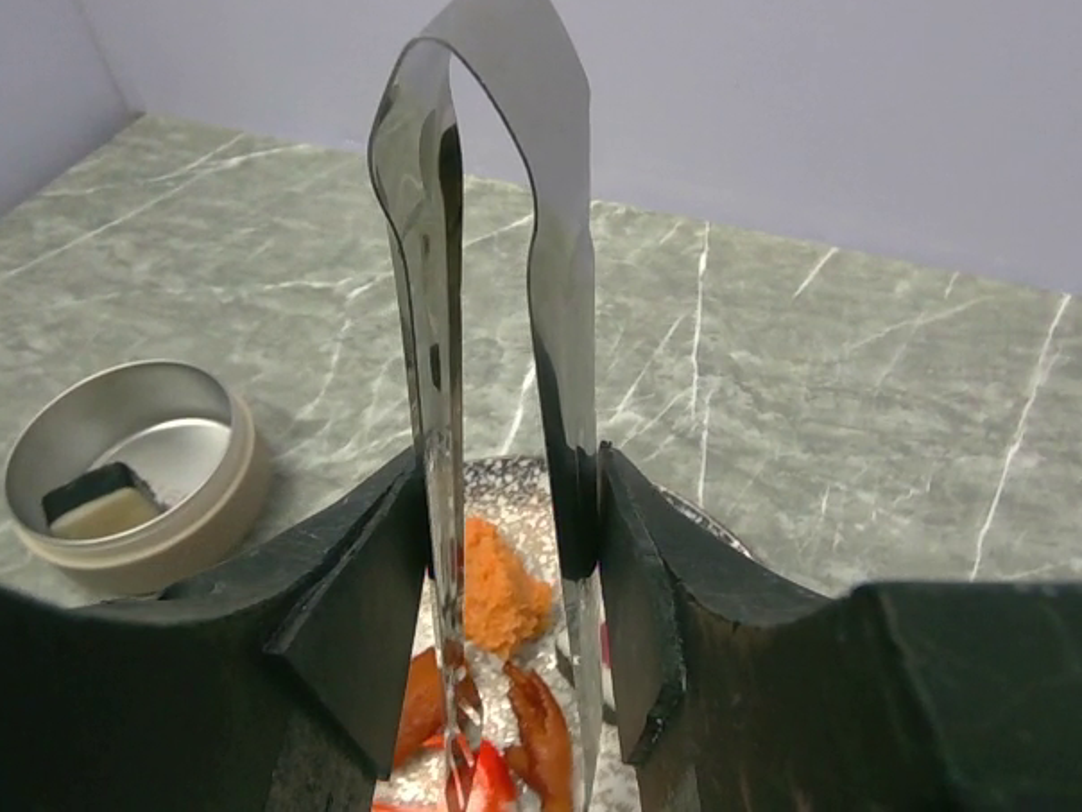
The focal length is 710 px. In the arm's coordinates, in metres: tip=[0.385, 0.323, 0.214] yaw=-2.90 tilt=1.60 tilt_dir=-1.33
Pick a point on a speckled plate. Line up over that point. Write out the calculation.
Speckled plate: at (509, 493)
Going straight down, the gripper lands at: (549, 718)
Gap right in the picture ≈ -0.021 m
Gap up in the picture ≈ 0.112 m
Picture right, in the arm's axes = (cos(yaw), sin(yaw)) = (cos(-2.90), sin(-2.90)) = (-0.971, -0.239)
Picture up, in the arm's axes = (-sin(yaw), cos(yaw)) = (0.239, -0.971)
Move = gap right * picture right + gap up * picture up = -0.021 * (-0.971, -0.239) + 0.112 * (0.239, -0.971) = (0.047, -0.104) m
New position = tip + move = (0.385, 0.323) + (0.047, -0.104) = (0.432, 0.219) m
Distance to move = sqrt(0.047^2 + (-0.104)^2) = 0.114 m
Lined up before moving (within 0.02 m)? 0.114 >= 0.02, so no
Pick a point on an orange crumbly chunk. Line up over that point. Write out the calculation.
Orange crumbly chunk: at (506, 601)
Going straight down, the gripper lands at: (549, 718)
Gap right in the picture ≈ -0.018 m
Gap up in the picture ≈ 0.044 m
Picture right, in the arm's axes = (cos(yaw), sin(yaw)) = (cos(-2.90), sin(-2.90)) = (-0.971, -0.239)
Picture up, in the arm's axes = (-sin(yaw), cos(yaw)) = (0.239, -0.971)
Move = gap right * picture right + gap up * picture up = -0.018 * (-0.971, -0.239) + 0.044 * (0.239, -0.971) = (0.028, -0.038) m
New position = tip + move = (0.385, 0.323) + (0.028, -0.038) = (0.413, 0.285) m
Distance to move = sqrt(0.028^2 + (-0.038)^2) = 0.047 m
Lined up before moving (within 0.02 m)? 0.047 >= 0.02, so no
